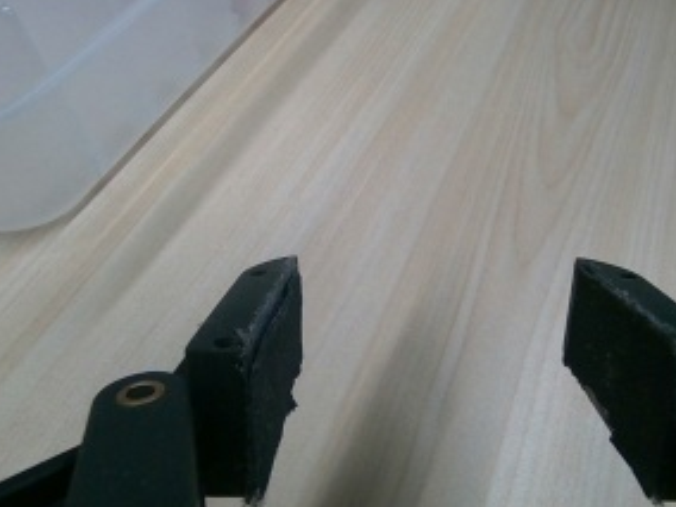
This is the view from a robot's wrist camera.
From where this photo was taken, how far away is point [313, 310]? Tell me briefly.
Looks like 0.157 metres.

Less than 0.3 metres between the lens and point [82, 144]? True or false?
True.

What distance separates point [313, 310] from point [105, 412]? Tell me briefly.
Roughly 0.094 metres.

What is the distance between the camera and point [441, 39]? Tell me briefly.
Roughly 0.232 metres.

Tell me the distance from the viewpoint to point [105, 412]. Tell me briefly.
0.066 metres.

